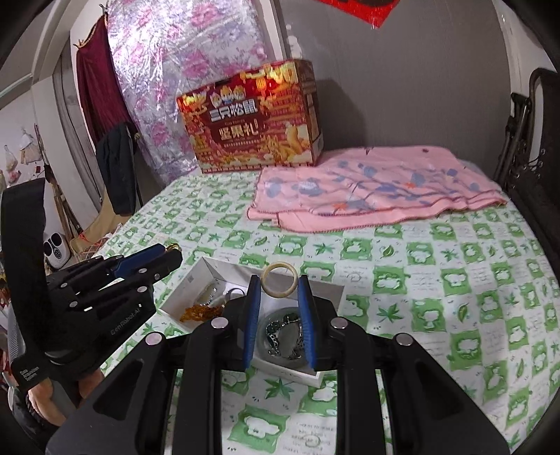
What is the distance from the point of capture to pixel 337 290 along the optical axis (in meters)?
0.200

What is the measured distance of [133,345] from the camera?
0.693 feet

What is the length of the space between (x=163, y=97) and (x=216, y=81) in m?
0.390

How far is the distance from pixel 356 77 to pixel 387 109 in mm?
138

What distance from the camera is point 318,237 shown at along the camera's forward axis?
317mm

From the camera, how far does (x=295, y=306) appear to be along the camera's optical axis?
0.226 metres

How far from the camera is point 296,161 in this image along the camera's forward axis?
0.540 m

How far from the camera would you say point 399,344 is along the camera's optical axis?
0.060 metres

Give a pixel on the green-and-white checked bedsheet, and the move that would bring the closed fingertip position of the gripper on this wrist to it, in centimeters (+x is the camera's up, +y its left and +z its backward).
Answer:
[438,280], offset (-2.7, -19.8, -7.9)

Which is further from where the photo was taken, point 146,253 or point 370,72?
point 370,72

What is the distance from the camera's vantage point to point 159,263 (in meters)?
0.154

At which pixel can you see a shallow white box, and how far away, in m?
(224, 271), 0.269 m

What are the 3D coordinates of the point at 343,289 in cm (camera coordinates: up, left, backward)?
(-5.8, -6.3, -19.5)

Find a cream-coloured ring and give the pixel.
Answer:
[279, 281]

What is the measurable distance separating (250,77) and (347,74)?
0.307 m

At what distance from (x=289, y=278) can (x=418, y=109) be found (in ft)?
2.133

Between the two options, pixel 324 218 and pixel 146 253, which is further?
pixel 324 218

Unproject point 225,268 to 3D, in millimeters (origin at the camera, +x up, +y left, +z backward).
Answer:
(-49, 67, -263)

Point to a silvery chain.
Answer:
(284, 333)

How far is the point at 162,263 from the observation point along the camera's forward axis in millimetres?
155

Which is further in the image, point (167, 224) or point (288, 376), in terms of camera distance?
point (167, 224)
